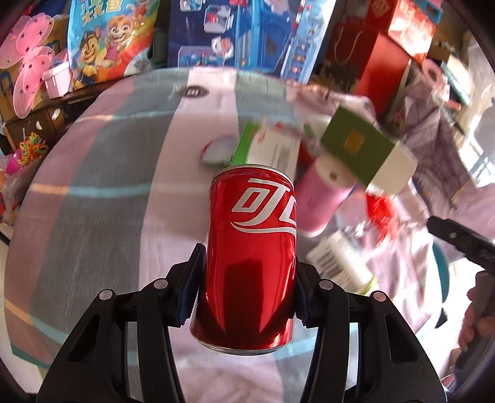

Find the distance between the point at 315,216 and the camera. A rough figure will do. 8 in
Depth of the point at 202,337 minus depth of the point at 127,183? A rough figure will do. -7 in
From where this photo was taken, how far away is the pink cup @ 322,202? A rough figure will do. 8 in
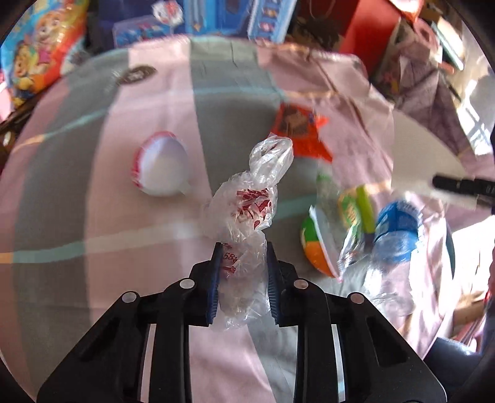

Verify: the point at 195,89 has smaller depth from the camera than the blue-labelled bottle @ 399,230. No
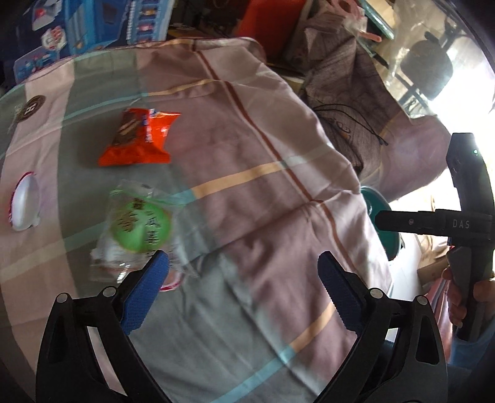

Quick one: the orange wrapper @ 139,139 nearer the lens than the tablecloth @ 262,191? Yes
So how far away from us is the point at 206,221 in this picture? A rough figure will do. 8 in
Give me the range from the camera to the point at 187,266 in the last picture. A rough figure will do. 6 in
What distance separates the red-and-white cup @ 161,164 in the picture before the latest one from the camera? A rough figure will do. 6 in
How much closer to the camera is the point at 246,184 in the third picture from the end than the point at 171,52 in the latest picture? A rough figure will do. 9 in
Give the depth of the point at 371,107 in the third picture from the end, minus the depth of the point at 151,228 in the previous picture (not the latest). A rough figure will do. 13 in
